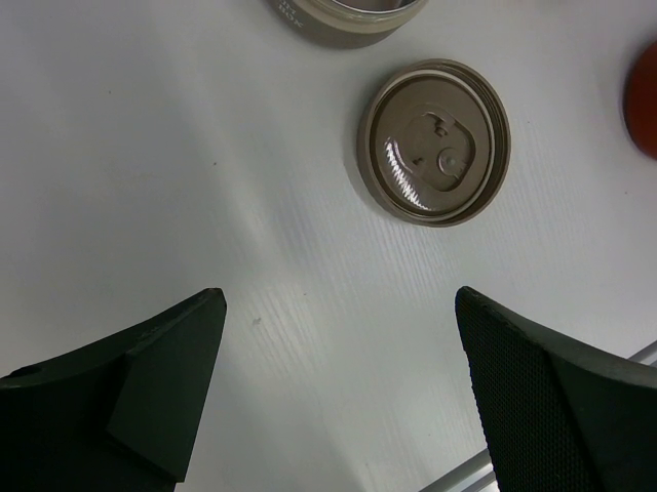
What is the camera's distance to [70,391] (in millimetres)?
66

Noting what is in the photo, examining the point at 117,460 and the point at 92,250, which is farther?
the point at 92,250

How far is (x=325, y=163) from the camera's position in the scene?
0.273 meters

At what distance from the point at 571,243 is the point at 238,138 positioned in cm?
29.0

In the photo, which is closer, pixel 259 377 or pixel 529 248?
pixel 259 377

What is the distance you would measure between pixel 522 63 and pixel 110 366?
34.6 cm

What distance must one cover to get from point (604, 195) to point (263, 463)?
0.358 m

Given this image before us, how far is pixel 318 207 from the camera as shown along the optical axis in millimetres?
274

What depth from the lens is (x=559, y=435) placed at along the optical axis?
7.8cm

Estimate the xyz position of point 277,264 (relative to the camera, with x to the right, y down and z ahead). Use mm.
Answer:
(-38, 12, 270)

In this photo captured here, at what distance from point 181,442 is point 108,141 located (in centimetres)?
18.9

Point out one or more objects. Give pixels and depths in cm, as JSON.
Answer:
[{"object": "lid", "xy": [434, 141], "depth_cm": 29.2}]

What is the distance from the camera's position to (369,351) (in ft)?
0.976

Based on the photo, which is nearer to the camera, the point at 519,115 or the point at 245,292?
the point at 245,292

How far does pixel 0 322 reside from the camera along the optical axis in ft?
0.735

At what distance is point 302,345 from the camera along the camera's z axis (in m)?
0.281

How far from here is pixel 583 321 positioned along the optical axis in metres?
0.360

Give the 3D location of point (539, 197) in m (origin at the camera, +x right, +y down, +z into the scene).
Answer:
(0.170, -0.041, 0.330)
